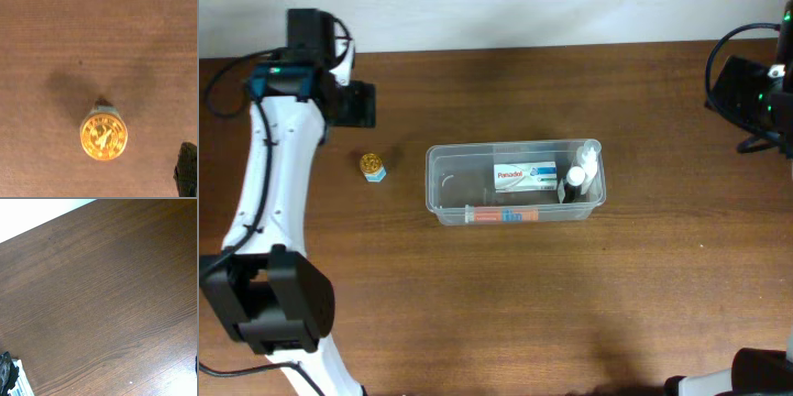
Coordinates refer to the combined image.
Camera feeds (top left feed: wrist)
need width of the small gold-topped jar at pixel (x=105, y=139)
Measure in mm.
41

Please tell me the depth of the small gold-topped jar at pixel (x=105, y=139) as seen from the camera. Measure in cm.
23.1

